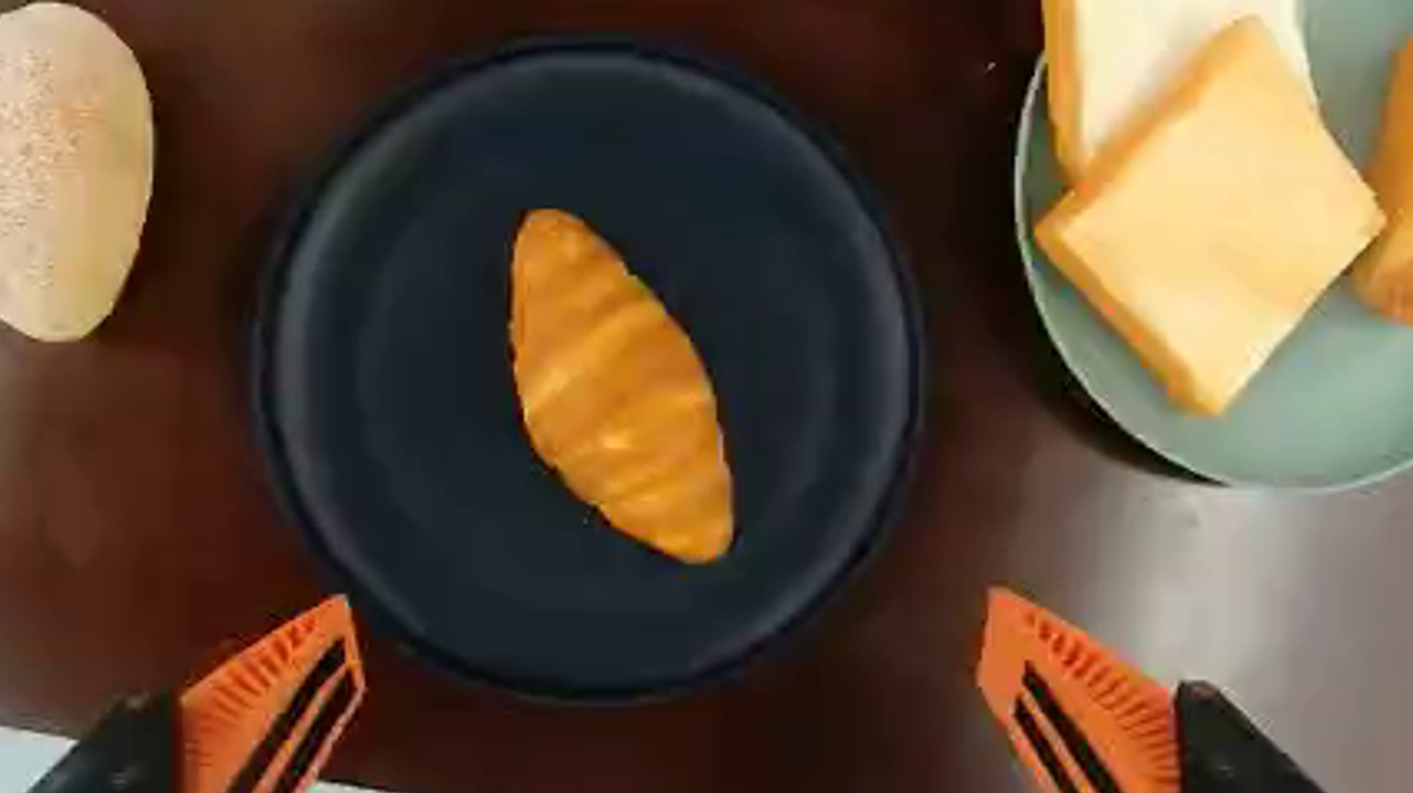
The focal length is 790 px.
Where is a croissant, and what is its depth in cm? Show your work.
Pixel: (621, 389)
Edge pixels: (524, 219), (695, 561)
Span in pixels = √((695 - 524)² + (561 - 219)²) = 382 px
Real span ≈ 14.2 cm
Distance from the camera = focal length × real span / span in pixels = 790 × 14.2 / 382 = 29.4 cm
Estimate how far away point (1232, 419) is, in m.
0.34
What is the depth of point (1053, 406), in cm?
34.3
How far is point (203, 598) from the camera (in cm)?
31.0
